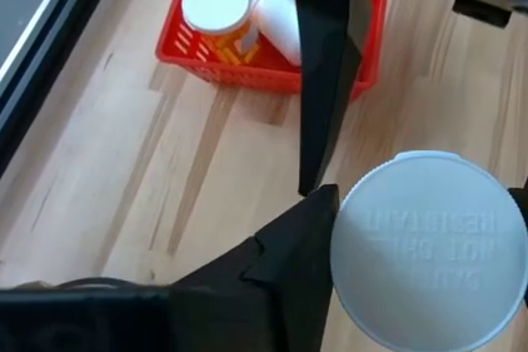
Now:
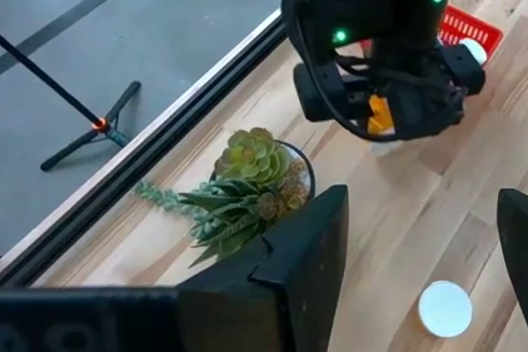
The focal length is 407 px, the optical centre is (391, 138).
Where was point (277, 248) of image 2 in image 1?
on the gripper
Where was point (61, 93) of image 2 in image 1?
out of view
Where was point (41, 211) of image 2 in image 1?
out of view
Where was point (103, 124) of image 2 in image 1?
out of view
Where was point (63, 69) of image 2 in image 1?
out of view
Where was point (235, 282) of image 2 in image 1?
on the gripper
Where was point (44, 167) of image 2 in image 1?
out of view
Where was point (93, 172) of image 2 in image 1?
out of view
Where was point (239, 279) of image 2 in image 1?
on the gripper
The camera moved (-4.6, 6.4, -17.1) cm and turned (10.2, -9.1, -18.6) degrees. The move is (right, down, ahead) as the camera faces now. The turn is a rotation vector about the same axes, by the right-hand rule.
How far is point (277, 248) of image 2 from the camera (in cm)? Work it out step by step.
Match in image 1: it moves with the camera, so can't triangulate
Depth by eye ≈ 7.0 cm
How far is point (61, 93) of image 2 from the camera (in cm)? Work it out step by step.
Match in image 1: out of view, so can't triangulate
Depth by eye ≈ 108.9 cm
